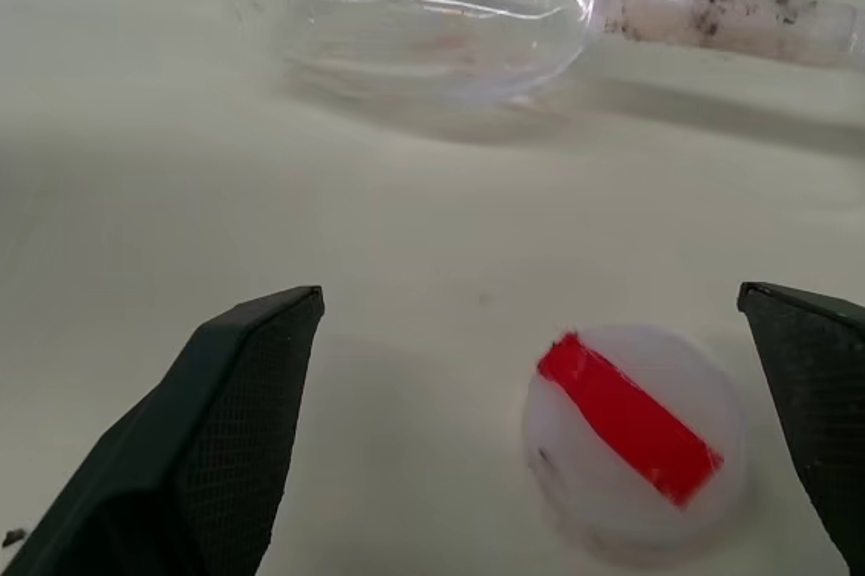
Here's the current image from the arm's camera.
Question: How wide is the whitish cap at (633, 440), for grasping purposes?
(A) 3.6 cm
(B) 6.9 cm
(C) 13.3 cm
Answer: A

